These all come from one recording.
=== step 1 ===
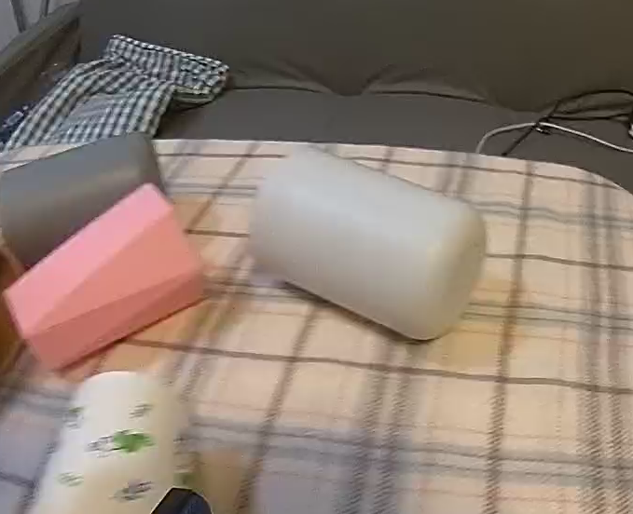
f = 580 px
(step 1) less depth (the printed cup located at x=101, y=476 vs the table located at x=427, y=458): The printed cup
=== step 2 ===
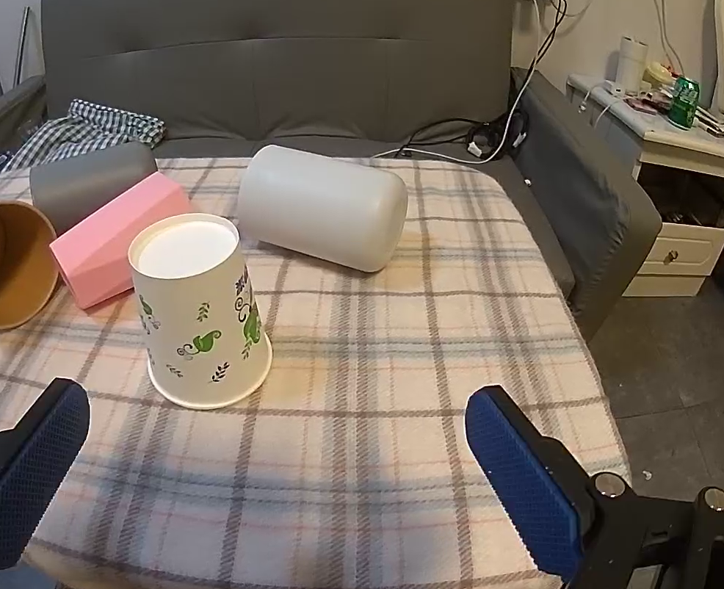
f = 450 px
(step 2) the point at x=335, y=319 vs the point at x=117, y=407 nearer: The point at x=117, y=407
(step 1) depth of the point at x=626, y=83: 0.817 m
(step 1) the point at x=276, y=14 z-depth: 0.948 m
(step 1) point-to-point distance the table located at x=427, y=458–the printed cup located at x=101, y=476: 0.133 m
